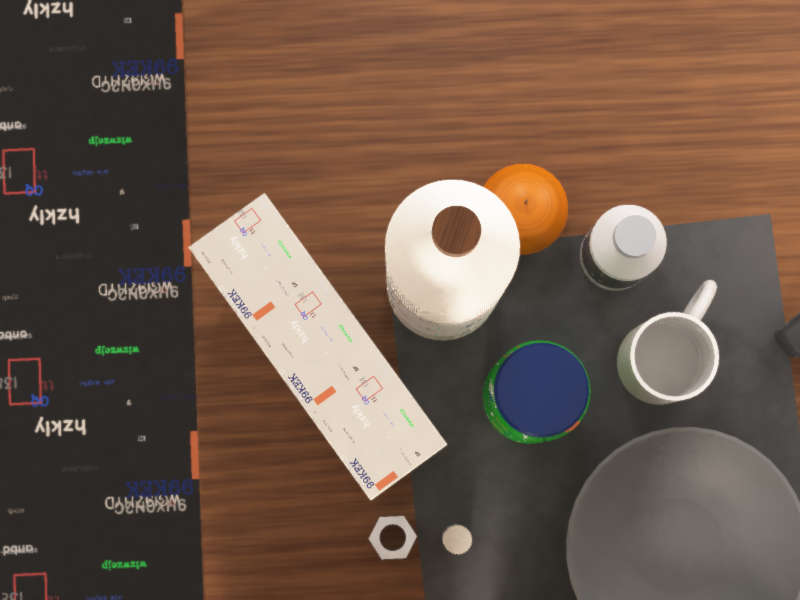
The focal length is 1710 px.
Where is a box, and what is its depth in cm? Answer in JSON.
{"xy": [317, 346], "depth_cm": 106.9}
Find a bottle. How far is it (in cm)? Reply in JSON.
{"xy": [449, 258], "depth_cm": 106.0}
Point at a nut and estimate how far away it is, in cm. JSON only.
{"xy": [401, 550], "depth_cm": 131.3}
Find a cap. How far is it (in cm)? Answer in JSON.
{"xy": [457, 539], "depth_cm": 130.5}
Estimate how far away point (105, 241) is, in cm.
230.4
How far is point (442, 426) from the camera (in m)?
1.34
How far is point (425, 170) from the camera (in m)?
1.36
